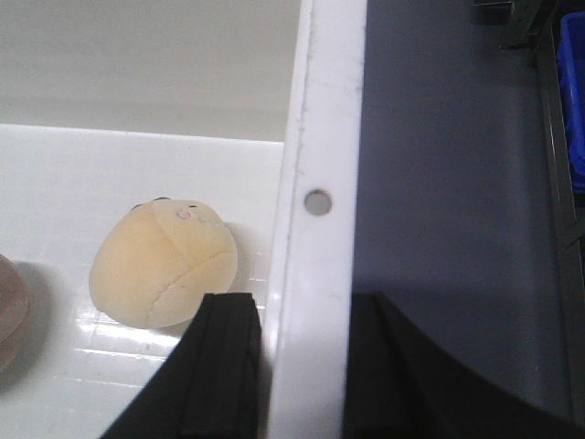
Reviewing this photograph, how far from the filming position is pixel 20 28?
0.863ft

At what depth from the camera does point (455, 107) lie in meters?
1.25

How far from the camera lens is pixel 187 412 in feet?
0.24

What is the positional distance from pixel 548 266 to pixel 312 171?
128.9cm

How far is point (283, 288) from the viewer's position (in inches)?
3.48

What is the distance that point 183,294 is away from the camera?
0.27 m

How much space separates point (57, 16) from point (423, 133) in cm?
110.3

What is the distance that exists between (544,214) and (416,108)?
1.414ft

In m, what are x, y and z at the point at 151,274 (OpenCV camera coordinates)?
(-0.081, 0.041, 0.261)

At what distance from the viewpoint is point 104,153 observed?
14.23 inches

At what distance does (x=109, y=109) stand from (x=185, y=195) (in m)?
0.09

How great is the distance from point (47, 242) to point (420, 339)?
327mm

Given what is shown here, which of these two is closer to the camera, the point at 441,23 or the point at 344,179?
the point at 344,179

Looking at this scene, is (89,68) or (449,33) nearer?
(89,68)

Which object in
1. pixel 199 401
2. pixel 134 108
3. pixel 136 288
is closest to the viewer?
pixel 199 401

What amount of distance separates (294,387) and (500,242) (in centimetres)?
124.7

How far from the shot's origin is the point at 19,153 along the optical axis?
1.218 feet

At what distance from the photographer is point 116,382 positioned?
0.30 metres

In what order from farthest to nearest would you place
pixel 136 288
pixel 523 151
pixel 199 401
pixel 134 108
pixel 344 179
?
pixel 523 151, pixel 134 108, pixel 136 288, pixel 344 179, pixel 199 401

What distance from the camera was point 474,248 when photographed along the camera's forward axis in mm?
1166

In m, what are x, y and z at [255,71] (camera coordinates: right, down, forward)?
(-0.022, -0.080, 0.273)

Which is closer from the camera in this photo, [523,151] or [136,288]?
[136,288]

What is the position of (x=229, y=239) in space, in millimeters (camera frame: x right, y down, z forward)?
(-39, 22, 287)
